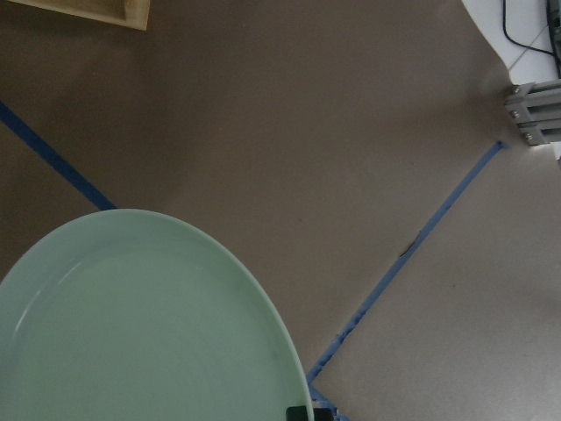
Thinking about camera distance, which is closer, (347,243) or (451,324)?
(347,243)

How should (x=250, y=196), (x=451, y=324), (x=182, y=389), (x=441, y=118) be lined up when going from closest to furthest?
1. (x=182, y=389)
2. (x=250, y=196)
3. (x=441, y=118)
4. (x=451, y=324)

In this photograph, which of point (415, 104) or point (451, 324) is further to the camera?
point (451, 324)

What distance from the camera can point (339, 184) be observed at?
38.5 cm

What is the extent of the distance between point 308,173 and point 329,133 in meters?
0.04

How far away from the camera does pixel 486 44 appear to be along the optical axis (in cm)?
43.7

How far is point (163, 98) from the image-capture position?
0.32 m

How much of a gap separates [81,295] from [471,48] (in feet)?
1.43

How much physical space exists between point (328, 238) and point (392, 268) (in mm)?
83

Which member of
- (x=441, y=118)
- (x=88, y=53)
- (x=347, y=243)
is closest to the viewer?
(x=88, y=53)

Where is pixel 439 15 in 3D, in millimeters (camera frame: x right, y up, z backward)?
(162, 201, -413)

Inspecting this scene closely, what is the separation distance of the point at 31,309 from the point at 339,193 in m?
0.27

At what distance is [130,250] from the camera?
203mm

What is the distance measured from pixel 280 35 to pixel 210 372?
28.4 cm

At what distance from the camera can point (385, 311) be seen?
1.368ft

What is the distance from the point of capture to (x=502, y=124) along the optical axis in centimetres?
45.5

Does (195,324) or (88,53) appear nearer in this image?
(195,324)

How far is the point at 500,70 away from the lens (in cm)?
44.7

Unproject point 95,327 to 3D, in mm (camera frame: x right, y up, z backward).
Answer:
(-91, -57, -199)

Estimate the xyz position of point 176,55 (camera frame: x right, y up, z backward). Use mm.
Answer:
(-83, 124, -324)

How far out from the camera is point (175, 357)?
18.9 cm

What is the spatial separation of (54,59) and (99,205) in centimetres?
11.0

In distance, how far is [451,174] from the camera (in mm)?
435
